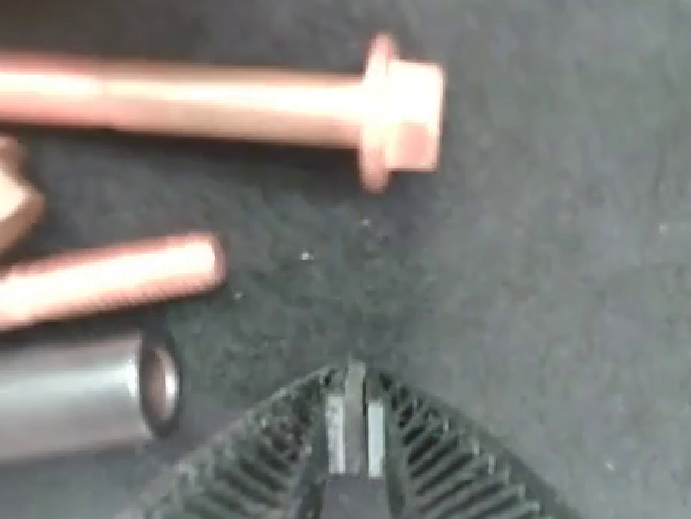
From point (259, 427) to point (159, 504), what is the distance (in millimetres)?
20

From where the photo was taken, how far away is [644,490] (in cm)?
14.2

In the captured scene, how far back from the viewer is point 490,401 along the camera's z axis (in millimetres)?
140

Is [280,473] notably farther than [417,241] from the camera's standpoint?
No

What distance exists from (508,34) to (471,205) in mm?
31

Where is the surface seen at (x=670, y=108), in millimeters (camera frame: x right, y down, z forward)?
(58, -27, 122)

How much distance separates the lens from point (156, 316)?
0.14 m

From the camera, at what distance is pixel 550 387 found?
0.453ft

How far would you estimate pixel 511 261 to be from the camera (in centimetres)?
13.2

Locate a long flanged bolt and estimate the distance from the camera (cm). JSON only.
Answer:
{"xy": [173, 100], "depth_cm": 11.7}

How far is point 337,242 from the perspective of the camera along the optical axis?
0.437 ft

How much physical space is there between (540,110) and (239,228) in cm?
6.0

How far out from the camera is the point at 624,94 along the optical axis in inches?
4.79

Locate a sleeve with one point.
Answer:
[40,396]

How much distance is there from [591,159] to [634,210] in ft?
0.04

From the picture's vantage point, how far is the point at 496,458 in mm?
99

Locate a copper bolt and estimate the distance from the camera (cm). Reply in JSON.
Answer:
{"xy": [57, 287], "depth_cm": 12.9}

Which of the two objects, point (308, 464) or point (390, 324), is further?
point (390, 324)

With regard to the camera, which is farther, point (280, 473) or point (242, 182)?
point (242, 182)

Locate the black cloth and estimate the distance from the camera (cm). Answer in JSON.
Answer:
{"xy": [667, 213], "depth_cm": 12.7}

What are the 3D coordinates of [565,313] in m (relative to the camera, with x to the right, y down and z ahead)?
(0.043, 0.010, 0.134)
